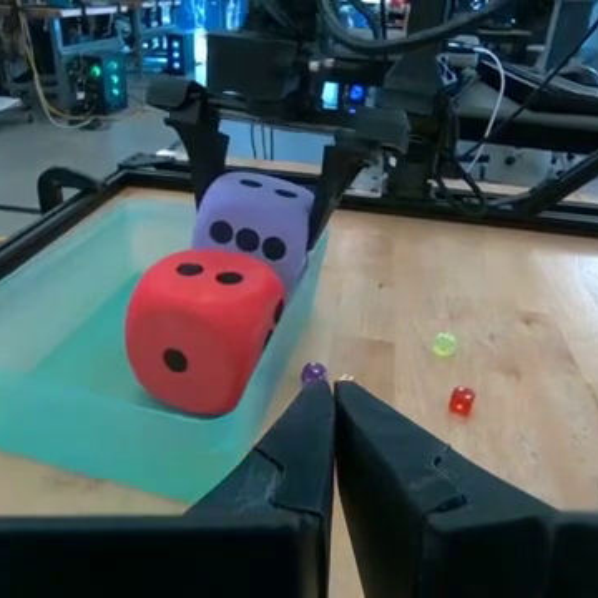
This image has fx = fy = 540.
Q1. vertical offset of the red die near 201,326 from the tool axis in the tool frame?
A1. Down: 5.7 cm.

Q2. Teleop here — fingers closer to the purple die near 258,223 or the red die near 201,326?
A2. The red die.

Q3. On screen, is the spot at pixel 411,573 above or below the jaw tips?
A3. Below.

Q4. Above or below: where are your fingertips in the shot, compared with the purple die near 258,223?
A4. Below.

